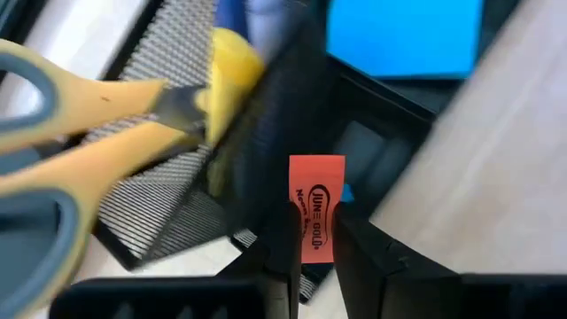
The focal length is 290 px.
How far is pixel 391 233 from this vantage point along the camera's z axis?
6.42 inches

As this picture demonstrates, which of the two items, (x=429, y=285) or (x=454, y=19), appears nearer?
(x=429, y=285)

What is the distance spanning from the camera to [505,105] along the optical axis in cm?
15.3

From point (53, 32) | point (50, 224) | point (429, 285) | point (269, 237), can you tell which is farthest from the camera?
point (53, 32)

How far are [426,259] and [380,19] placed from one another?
14.1 cm

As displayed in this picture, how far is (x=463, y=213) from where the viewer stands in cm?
15.4

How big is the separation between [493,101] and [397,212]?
0.261ft

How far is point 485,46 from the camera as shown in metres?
0.155

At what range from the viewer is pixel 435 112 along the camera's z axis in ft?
0.516

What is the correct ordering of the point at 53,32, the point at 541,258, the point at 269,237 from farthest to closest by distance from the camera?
1. the point at 53,32
2. the point at 541,258
3. the point at 269,237

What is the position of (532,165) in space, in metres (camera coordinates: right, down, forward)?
(0.128, 0.001, 0.147)

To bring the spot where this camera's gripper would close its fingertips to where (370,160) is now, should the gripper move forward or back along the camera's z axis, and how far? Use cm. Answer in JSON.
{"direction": "forward", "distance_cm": 5.7}

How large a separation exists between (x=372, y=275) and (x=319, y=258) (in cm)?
4.5

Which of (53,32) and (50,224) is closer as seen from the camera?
(50,224)

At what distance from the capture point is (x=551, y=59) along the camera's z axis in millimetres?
149

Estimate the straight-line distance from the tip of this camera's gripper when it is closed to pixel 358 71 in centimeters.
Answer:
9.5

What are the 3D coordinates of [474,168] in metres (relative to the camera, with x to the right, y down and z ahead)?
(0.102, 0.003, 0.154)

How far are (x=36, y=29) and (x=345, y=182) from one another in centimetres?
31.2

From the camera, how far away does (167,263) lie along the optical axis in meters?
0.202

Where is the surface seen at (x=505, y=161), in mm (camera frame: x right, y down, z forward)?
(116, 0, 150)

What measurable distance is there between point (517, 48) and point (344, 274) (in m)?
0.160

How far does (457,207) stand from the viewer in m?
0.155

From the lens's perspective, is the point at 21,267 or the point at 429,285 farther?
the point at 21,267

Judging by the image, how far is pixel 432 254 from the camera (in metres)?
0.156

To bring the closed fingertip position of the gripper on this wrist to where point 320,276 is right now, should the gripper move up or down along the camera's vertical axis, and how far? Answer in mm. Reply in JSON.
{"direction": "down", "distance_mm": 50}

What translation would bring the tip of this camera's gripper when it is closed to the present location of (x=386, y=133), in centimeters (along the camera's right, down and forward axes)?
(4.8, -3.6, 5.6)

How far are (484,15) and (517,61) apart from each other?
1.21 inches
